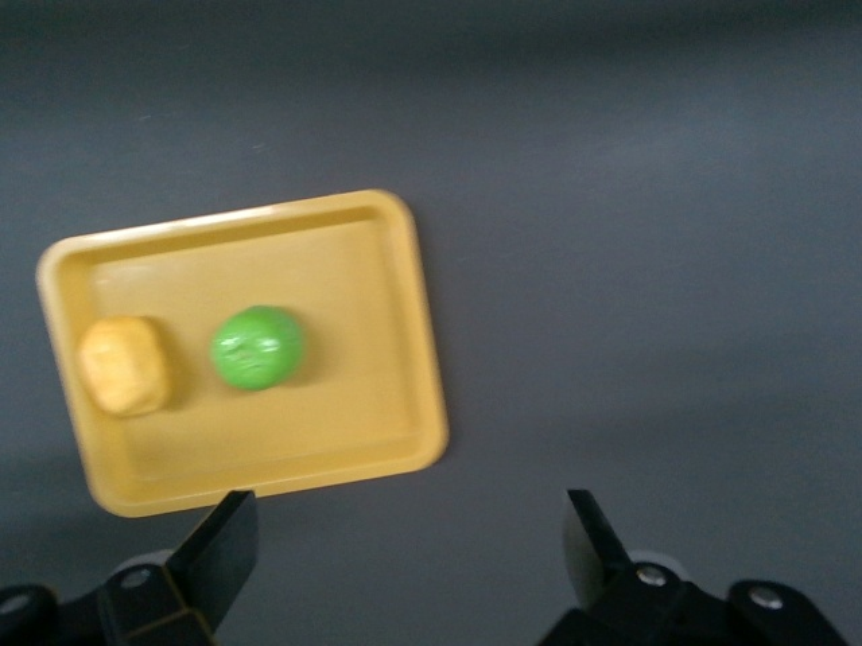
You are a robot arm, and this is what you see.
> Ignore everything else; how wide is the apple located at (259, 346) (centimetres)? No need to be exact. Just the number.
8
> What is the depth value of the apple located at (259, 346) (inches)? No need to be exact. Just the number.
17
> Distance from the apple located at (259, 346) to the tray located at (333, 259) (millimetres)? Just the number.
110
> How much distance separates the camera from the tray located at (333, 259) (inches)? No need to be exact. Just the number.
19
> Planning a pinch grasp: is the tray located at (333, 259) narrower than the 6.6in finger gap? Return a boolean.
False
